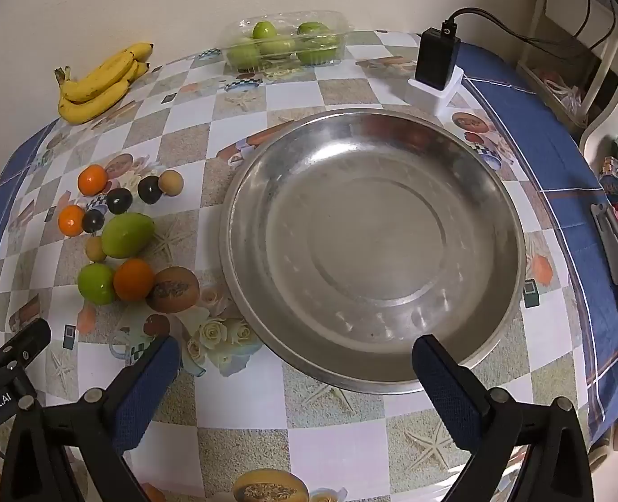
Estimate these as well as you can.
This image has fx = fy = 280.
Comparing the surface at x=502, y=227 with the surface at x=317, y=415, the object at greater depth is the surface at x=502, y=227.
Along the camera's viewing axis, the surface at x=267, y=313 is 16.9 cm out.
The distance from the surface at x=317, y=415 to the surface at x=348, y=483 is 5.8 cm.
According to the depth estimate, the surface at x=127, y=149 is 28.4 cm from the camera.
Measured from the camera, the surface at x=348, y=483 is 13.6 cm away.
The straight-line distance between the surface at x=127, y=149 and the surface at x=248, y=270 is 26.4 cm.
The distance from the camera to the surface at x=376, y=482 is 13.5 cm.
